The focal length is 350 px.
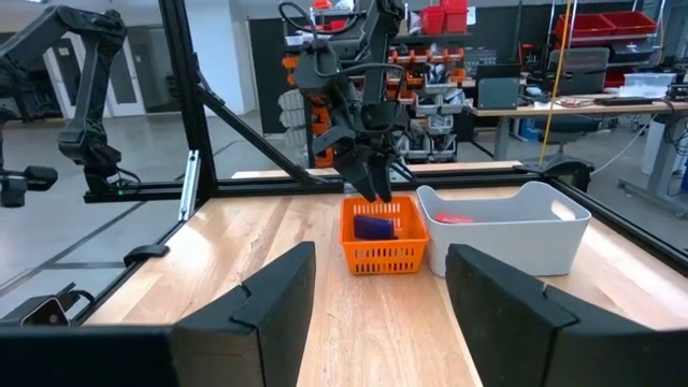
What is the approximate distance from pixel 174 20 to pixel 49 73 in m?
5.29

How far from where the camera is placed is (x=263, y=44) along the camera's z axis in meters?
3.80

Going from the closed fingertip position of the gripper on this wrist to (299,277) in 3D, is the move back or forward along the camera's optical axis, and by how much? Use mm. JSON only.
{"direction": "back", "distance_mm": 28}

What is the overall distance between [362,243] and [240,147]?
11.285ft

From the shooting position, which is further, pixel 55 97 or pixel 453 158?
pixel 55 97

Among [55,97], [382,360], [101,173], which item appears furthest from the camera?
[55,97]

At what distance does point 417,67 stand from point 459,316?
2.24 metres

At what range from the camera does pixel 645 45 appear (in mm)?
3486

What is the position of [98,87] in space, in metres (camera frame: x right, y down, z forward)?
(-0.497, -0.214, 0.687)

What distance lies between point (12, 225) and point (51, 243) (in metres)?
0.59

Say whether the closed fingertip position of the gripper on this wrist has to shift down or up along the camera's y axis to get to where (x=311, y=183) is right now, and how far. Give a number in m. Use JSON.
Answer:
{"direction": "up", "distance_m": 0.042}

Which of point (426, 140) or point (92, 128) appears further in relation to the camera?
point (426, 140)

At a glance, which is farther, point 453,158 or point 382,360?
point 453,158

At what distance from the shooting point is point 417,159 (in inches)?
89.69

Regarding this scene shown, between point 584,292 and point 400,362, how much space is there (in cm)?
23.9

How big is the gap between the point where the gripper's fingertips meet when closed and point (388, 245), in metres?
0.32

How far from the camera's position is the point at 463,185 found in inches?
28.04

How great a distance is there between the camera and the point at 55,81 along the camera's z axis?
4.44 m

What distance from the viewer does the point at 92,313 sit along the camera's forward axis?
1.316 feet

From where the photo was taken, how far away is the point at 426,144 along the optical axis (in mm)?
2263

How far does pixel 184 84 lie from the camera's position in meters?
0.65

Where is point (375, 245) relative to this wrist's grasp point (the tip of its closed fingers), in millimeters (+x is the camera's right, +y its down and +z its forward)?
(25, 44, 315)

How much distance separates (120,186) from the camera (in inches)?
29.87

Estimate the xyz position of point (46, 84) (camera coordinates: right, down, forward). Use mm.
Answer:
(-3886, -1428, 4443)

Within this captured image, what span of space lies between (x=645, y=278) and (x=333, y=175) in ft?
1.82

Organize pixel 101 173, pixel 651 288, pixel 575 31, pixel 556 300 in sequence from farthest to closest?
pixel 575 31 → pixel 101 173 → pixel 651 288 → pixel 556 300

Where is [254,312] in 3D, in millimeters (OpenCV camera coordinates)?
(-17, 21, 62)
